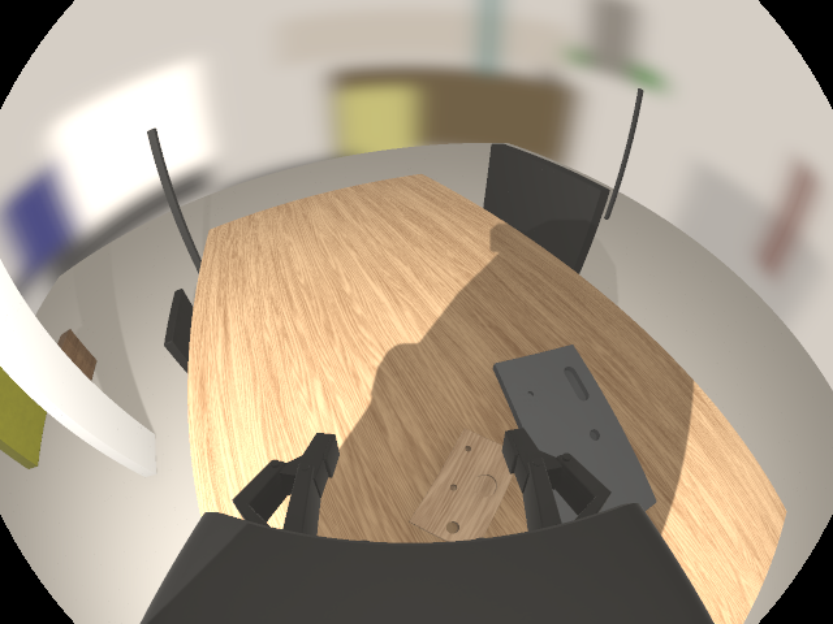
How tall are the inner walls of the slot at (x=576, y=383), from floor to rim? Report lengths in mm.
7 mm
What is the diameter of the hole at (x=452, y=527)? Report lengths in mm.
10 mm
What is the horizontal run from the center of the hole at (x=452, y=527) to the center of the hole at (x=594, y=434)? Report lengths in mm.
154 mm
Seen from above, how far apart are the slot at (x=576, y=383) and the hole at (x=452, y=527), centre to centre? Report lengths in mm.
185 mm
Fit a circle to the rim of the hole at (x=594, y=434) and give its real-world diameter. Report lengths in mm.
12 mm
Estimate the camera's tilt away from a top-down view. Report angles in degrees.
45°
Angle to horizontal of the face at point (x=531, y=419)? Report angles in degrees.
0°
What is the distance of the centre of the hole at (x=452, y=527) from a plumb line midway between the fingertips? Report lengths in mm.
48 mm
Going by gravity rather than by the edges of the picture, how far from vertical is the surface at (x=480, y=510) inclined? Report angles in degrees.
90°
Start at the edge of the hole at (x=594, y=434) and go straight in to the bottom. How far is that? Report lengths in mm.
6 mm
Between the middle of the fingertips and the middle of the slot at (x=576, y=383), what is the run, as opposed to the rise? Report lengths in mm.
183 mm
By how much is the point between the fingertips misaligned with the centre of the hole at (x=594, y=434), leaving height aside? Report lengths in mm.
167 mm
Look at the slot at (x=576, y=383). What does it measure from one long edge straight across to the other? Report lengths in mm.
15 mm
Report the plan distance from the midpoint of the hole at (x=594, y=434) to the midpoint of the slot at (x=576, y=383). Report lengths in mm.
59 mm
